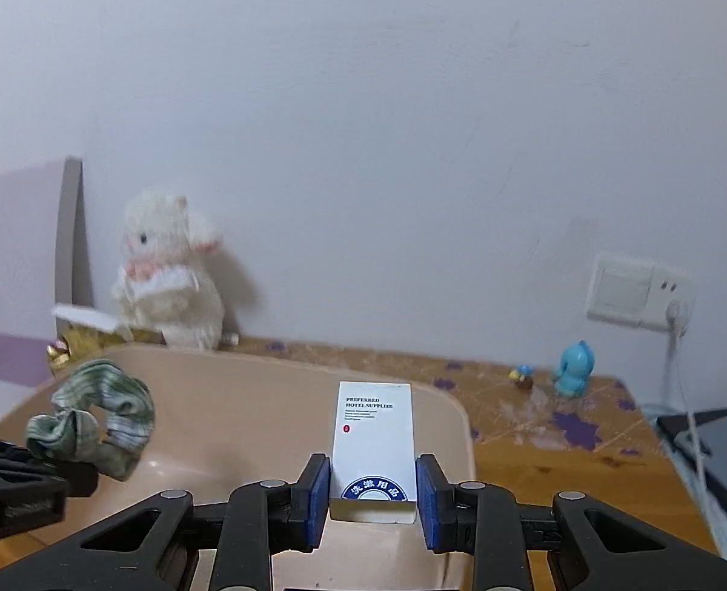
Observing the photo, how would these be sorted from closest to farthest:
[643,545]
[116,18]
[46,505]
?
[643,545]
[46,505]
[116,18]

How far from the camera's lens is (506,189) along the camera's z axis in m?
0.56

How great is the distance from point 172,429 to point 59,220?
474 mm

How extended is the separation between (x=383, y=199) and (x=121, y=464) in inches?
18.15

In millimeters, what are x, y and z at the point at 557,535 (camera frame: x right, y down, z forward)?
(40, 48, 77)

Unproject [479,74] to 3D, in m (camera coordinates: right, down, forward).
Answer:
(0.145, -0.289, 0.524)

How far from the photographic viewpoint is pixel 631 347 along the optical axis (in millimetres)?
588

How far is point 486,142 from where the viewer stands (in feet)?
1.80

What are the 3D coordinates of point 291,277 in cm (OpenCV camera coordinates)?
(-10.3, -2.7, 64.2)

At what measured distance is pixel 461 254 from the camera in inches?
23.43

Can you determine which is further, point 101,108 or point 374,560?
point 101,108

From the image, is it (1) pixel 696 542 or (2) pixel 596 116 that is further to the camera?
(2) pixel 596 116

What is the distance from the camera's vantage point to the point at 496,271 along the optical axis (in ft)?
1.95

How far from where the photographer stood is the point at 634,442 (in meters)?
0.44

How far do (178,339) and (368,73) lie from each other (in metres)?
0.42

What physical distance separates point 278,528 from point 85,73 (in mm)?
800

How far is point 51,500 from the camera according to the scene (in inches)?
5.62

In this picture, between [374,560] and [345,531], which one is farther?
[345,531]

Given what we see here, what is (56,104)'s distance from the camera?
610mm

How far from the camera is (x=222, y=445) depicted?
0.36 meters

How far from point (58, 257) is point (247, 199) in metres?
0.33

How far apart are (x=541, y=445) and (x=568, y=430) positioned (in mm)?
54

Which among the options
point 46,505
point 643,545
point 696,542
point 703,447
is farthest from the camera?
point 703,447
